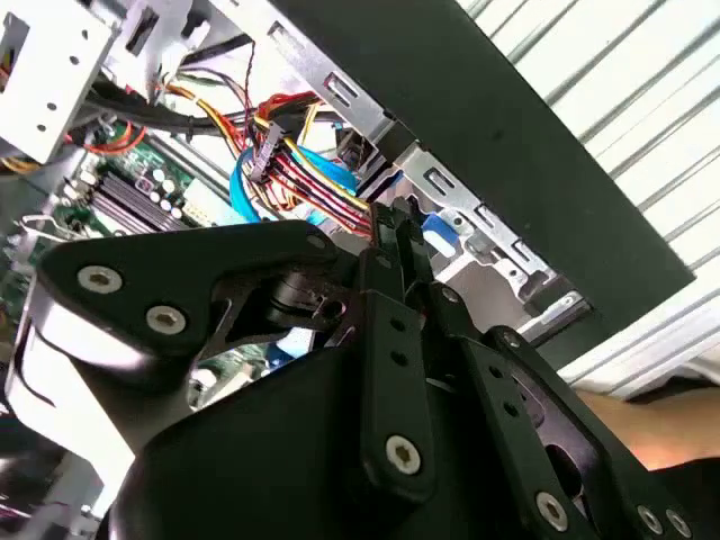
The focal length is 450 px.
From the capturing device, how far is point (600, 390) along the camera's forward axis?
446 mm

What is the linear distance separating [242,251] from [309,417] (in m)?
0.040

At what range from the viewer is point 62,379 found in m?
0.069

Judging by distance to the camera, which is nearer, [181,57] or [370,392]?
[370,392]

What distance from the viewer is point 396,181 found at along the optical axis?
0.210 m

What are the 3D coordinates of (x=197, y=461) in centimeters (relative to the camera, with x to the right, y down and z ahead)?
(-2.1, 2.5, 5.8)

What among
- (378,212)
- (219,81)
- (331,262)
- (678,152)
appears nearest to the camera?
(331,262)

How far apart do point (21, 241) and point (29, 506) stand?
19.2cm

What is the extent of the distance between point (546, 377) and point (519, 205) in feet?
0.230

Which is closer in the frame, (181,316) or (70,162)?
(181,316)

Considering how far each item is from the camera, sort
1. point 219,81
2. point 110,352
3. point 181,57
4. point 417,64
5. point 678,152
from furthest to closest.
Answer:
point 678,152, point 219,81, point 181,57, point 417,64, point 110,352

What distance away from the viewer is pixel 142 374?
2.65 inches

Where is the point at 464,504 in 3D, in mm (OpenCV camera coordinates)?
(17, 37, 70)

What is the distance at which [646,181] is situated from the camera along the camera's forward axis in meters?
0.333

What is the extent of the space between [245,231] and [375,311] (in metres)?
0.035

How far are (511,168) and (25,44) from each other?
166 mm

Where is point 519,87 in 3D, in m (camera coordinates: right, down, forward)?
(0.050, -0.056, 0.138)

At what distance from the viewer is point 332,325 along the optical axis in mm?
115

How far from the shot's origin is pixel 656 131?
0.314 meters

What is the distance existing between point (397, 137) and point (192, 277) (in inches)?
3.77

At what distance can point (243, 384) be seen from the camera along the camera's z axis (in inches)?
16.11

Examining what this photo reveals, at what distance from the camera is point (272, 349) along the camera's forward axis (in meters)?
0.223

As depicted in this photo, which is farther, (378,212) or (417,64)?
(378,212)
